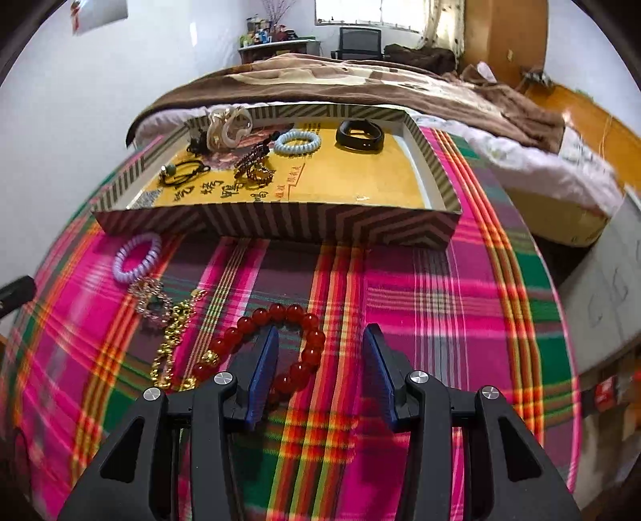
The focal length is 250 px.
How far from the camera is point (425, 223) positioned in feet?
0.47

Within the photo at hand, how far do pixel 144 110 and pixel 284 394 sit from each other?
1.00m

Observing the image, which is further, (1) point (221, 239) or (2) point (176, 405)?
(1) point (221, 239)

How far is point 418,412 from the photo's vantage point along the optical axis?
0.211 feet

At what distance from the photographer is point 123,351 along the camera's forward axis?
0.12 m

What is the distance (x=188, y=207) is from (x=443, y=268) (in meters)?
0.18

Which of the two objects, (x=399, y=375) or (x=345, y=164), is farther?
(x=345, y=164)

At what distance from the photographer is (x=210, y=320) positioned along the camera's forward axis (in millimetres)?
135

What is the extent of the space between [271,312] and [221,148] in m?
0.23

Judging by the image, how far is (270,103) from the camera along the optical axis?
0.55 m

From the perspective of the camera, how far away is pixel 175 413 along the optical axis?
61mm

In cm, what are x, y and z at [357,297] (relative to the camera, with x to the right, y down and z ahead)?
(2.2, 1.6, 14.2)

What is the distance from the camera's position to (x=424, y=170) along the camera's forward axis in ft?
0.68

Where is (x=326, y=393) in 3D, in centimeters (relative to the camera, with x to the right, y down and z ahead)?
(0.4, 6.0, 10.9)

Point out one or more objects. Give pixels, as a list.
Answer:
- red bead bracelet (297, 341)

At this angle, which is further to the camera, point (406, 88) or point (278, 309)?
point (406, 88)

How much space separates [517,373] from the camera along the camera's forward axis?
0.10m

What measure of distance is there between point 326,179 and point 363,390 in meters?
0.17
